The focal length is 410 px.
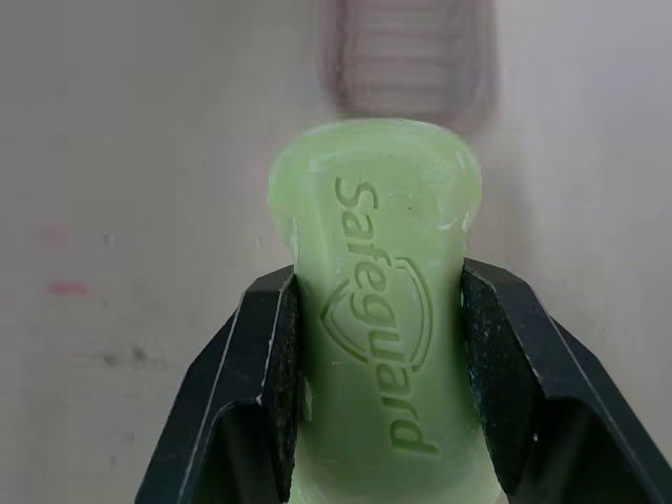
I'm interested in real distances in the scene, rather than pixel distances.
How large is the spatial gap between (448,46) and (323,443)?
133mm

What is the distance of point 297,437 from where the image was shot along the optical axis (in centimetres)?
8.1

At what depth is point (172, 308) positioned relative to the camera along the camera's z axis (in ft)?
0.39

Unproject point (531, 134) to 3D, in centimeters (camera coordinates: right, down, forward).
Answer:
(6.4, -3.9, 13.5)

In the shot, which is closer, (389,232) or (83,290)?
(389,232)

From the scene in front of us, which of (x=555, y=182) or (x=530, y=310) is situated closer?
(x=530, y=310)

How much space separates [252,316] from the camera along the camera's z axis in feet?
0.23

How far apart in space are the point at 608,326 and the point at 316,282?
0.297 ft

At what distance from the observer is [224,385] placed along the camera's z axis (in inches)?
2.40

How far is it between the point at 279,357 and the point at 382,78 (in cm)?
10.9

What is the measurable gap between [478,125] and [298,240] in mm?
82

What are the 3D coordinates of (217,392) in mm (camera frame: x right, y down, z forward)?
(-18, 20, 60)

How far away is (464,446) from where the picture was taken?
8.0cm

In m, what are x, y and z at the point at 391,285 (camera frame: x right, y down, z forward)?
(0.011, 0.006, 0.082)

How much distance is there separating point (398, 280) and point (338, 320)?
14mm

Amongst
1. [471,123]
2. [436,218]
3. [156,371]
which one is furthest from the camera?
[471,123]

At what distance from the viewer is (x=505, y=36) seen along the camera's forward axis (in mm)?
144

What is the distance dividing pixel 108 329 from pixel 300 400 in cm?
7.2

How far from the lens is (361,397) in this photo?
7.8cm

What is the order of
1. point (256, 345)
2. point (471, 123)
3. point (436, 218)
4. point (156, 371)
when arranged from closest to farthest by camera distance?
point (256, 345) → point (436, 218) → point (156, 371) → point (471, 123)

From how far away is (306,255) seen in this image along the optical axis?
0.286 feet

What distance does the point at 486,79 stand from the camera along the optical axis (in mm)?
140

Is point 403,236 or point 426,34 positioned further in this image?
point 426,34
